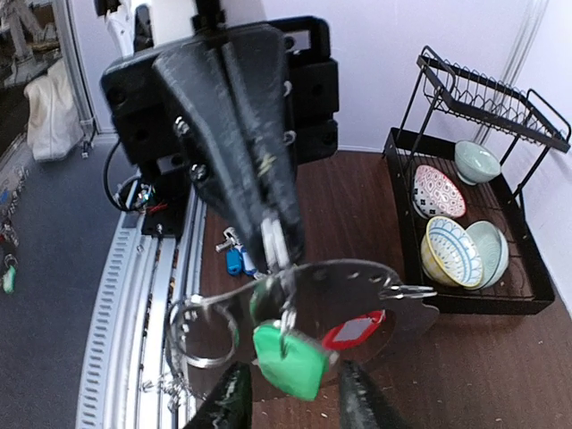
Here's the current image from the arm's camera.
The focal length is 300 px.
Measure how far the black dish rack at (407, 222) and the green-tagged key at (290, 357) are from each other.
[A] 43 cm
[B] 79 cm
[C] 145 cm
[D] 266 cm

[A]

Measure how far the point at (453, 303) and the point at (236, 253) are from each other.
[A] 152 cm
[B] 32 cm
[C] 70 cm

[B]

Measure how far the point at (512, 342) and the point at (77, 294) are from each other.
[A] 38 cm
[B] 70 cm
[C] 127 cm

[B]

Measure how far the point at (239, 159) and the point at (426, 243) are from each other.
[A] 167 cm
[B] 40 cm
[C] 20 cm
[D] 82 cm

[B]

